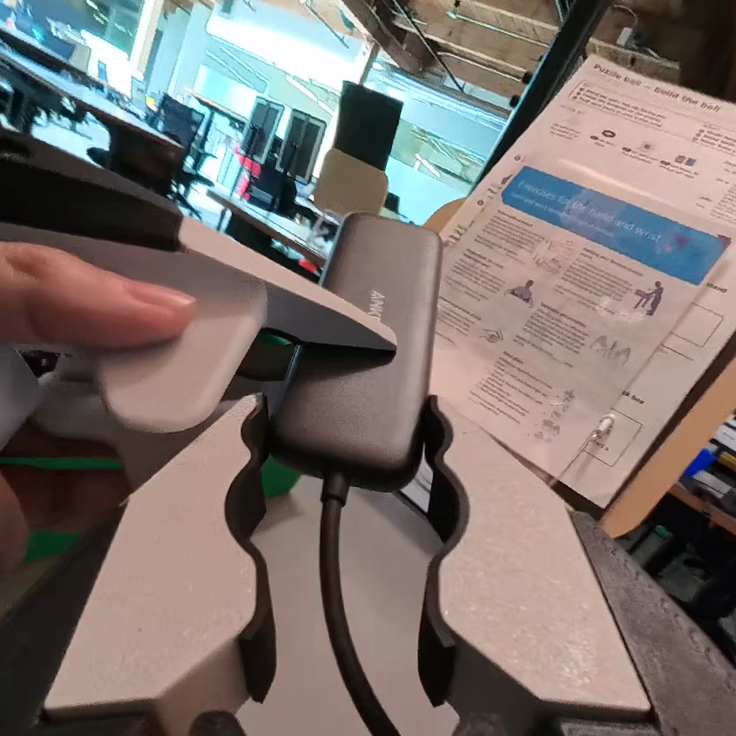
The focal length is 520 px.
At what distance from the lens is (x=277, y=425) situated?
12.8cm

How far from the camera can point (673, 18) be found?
5017mm

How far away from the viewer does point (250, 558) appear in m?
0.077

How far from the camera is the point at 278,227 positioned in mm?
2431

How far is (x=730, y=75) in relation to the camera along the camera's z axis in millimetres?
4153

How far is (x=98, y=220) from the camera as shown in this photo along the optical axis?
0.400 ft

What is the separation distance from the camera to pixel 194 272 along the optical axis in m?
0.130
